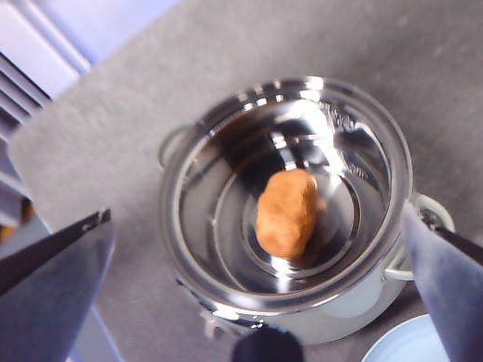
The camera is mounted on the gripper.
The estimated depth of the plate from the camera is 0.382 meters.
Based on the photo, the length of the orange-brown potato is estimated at 0.084 meters.
The width of the orange-brown potato is 0.055 meters.
